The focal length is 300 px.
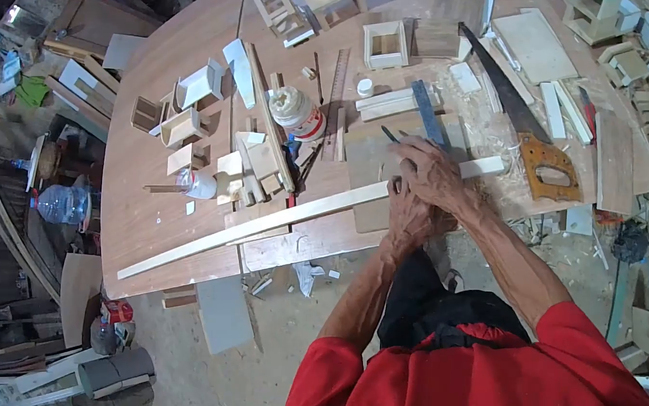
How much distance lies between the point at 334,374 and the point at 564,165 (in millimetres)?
548

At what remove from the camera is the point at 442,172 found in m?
0.418

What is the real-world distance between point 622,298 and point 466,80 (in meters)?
1.372

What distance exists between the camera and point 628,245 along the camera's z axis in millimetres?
848

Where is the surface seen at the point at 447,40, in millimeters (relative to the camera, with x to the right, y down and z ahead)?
(257, -388, 571)

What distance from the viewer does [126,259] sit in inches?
36.43

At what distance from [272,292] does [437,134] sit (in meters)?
1.229

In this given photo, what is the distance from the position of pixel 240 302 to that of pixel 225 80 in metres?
1.105

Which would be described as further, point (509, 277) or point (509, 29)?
point (509, 29)

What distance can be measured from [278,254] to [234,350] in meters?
1.248

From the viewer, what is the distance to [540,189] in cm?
44.6

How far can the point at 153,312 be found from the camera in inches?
69.01

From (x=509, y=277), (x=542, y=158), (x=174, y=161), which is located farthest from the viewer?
(x=174, y=161)

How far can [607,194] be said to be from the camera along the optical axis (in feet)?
1.293

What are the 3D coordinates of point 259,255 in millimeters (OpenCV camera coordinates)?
(-149, 115, 654)

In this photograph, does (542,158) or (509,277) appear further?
(542,158)

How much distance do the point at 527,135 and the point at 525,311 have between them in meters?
0.353

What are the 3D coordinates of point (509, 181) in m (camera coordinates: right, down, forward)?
(0.350, -0.051, 0.489)

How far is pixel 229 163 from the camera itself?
0.737 metres

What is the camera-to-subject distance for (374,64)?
617 mm

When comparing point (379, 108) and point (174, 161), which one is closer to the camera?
point (379, 108)

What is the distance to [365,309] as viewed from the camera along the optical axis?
15.92 inches

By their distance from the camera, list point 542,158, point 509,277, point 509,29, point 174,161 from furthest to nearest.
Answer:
point 174,161
point 509,29
point 542,158
point 509,277
